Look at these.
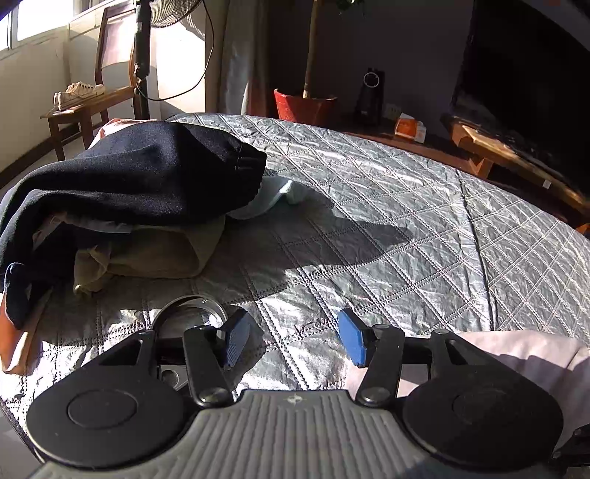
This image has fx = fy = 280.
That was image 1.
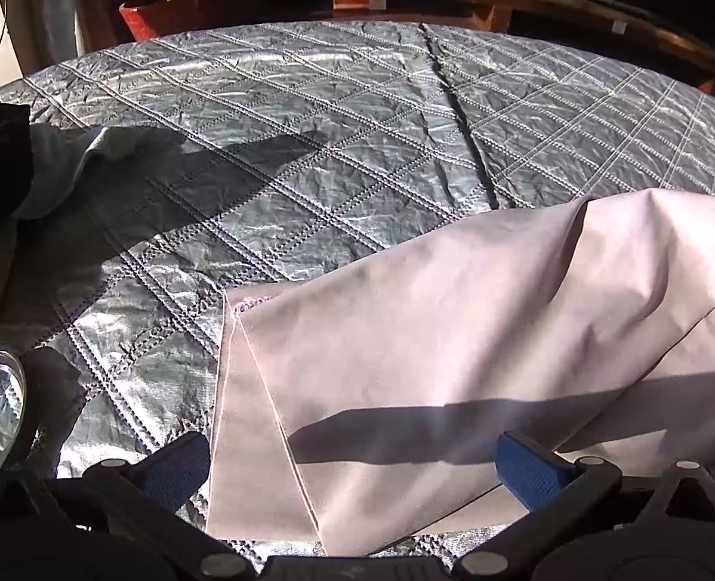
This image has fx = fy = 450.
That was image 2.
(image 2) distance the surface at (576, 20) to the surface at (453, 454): 1084 millimetres
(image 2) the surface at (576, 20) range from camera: 821 millimetres
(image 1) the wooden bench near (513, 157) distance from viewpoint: 751 millimetres
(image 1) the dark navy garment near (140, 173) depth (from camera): 202 millimetres
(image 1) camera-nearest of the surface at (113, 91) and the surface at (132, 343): the surface at (132, 343)
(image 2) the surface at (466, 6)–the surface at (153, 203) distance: 1044 millimetres
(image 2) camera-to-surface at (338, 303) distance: 208 millimetres
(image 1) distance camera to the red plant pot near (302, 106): 910 millimetres
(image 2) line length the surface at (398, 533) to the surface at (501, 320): 101 millimetres
